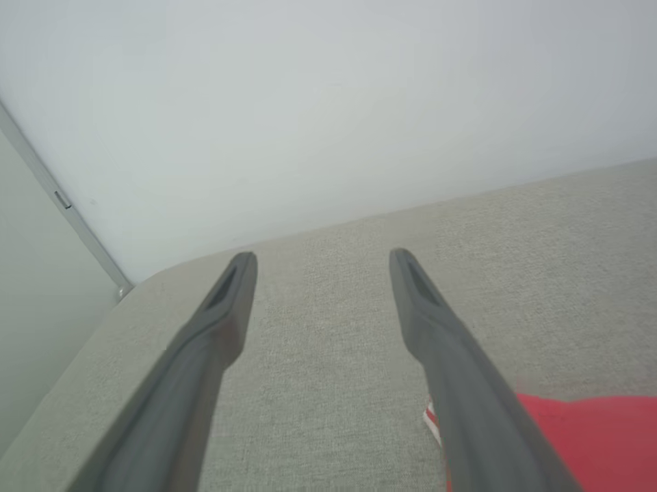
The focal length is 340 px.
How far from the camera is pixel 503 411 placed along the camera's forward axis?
0.06 m

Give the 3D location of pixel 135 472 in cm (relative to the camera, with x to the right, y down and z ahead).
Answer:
(-3.1, 3.6, 5.4)

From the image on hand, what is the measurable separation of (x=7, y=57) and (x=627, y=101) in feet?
3.33

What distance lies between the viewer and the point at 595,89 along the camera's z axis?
51.0 centimetres

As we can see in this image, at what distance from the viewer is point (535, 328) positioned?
24.2 centimetres

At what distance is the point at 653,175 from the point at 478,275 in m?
0.28

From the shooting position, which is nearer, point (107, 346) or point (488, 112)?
point (107, 346)

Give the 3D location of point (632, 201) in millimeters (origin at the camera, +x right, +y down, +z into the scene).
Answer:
(322, -47, 333)

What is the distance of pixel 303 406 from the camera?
0.803 ft

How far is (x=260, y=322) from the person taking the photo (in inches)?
13.16

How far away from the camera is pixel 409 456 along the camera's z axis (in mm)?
201

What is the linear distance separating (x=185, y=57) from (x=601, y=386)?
633 mm

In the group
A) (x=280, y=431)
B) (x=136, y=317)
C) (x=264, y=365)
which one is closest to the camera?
(x=280, y=431)

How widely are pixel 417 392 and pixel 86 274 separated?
70.0 centimetres

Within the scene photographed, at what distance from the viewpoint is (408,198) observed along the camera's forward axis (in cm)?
63.1

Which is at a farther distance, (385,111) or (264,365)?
(385,111)

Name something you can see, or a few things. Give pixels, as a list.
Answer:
- garment (642, 438)

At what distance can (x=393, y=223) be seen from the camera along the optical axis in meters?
0.43
